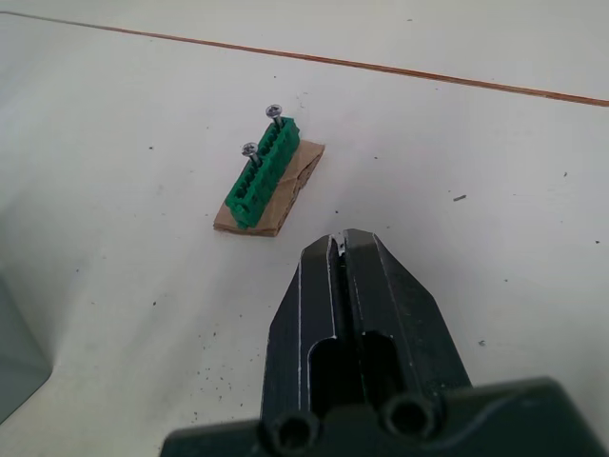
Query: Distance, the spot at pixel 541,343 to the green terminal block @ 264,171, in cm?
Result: About 10.2 cm apart.
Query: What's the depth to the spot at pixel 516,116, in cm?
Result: It's 15.2 cm away.
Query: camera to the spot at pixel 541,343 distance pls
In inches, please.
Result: About 4.1 in.
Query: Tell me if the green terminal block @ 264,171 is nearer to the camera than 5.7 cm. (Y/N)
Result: N.
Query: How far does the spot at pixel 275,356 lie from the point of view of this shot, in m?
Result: The spot at pixel 275,356 sits about 0.066 m away.
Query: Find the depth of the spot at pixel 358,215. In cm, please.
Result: About 13.2 cm.
